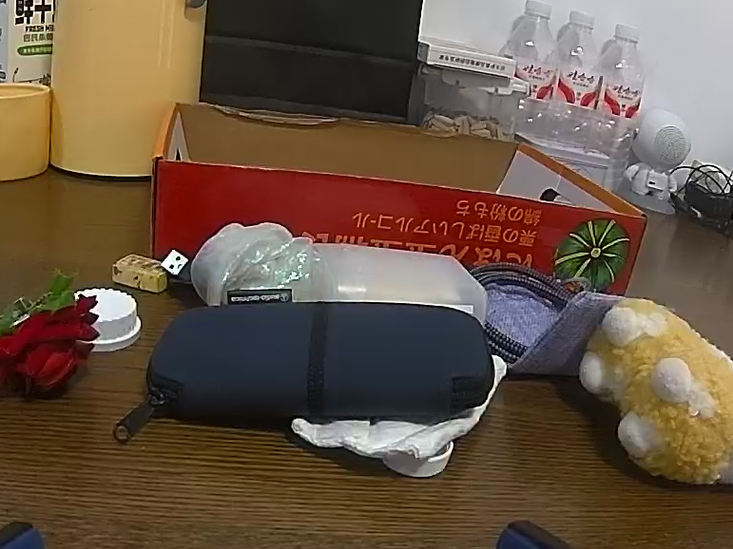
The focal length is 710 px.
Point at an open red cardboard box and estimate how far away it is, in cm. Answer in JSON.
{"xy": [400, 213], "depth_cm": 41.7}
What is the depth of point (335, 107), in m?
0.72
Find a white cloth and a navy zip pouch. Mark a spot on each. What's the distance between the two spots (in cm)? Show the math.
White cloth: at (386, 436), depth ~ 26.6 cm
Navy zip pouch: at (324, 360), depth ~ 27.5 cm
Gap across the image ~ 3.7 cm
Depth gap = 27.5 - 26.6 = 0.9 cm
Straight-line distance = sqrt(gap across the image**2 + depth gap**2) = sqrt(3.7**2 + 0.9**2) = 3.8 cm
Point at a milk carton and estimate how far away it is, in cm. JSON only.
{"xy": [25, 9], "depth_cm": 60.6}
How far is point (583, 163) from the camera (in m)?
0.73
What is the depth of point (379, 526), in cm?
24.6
